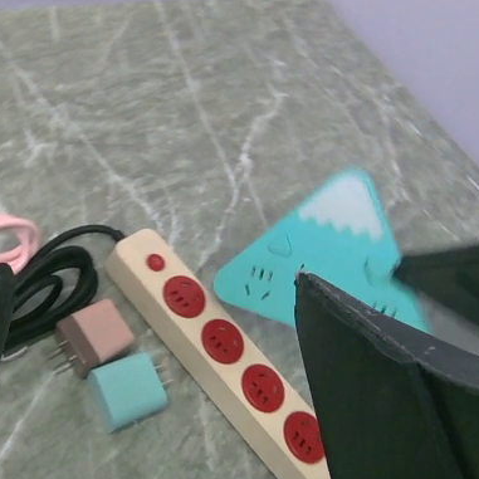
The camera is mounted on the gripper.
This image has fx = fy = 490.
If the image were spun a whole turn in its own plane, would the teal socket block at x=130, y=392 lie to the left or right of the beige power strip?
left
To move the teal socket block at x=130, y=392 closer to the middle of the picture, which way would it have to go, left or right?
right
